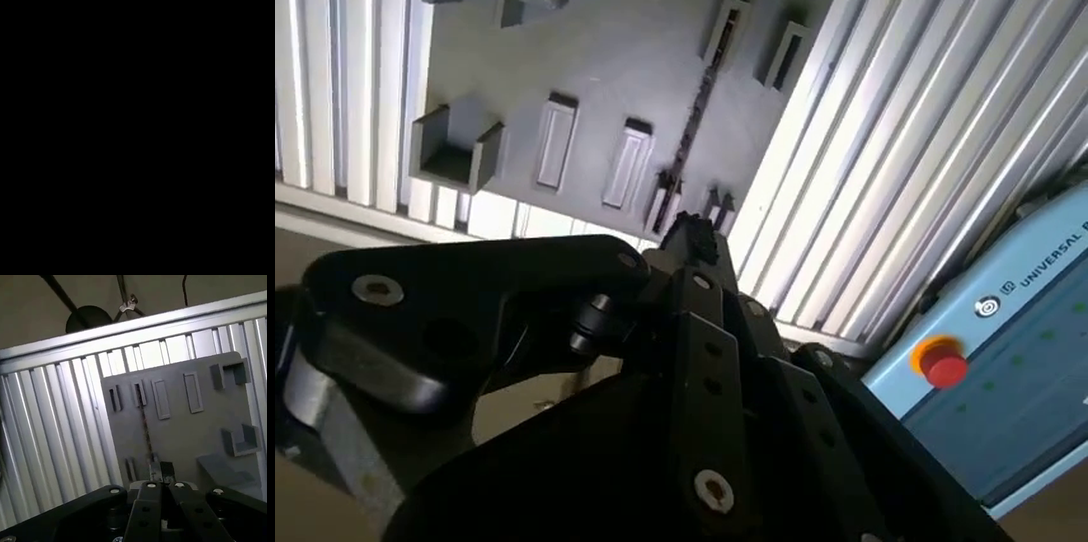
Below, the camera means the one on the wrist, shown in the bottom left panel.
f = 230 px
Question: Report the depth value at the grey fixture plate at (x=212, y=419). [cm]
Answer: It's 33.1 centimeters away.

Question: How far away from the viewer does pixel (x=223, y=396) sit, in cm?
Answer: Pixel (x=223, y=396) sits about 32.8 centimeters away.

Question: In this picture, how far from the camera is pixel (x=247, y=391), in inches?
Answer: Maybe 13.1 inches.

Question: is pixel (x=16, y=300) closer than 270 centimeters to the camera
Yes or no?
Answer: yes

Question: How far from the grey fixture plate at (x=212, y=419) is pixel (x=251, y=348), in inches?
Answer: Looks like 4.7 inches.

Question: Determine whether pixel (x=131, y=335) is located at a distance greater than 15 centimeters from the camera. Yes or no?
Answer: yes

